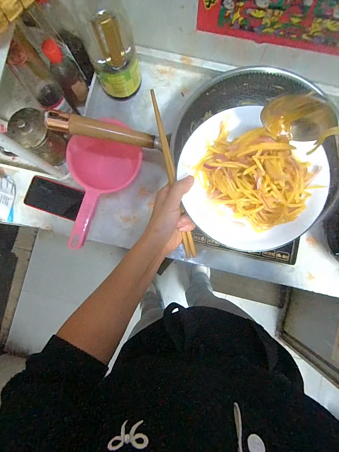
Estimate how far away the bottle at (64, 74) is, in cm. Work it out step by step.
Endpoints: (46, 39), (84, 105)
Actual span ≈ 16.6 cm
Span in the image = √((84 - 46)² + (105 - 39)²) = 76 px
Focal length ≈ 220 px
Distance = focal length · actual span / span in the image = 220 · 16.6 / 76 = 48.1 cm
